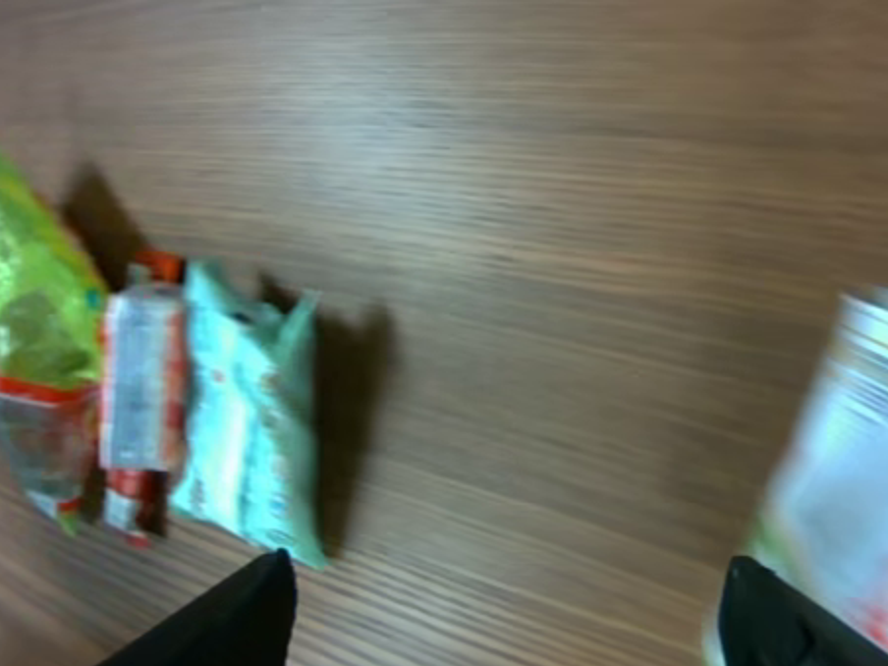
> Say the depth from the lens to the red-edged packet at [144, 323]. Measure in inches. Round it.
10 inches
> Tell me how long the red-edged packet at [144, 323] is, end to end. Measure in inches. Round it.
6 inches
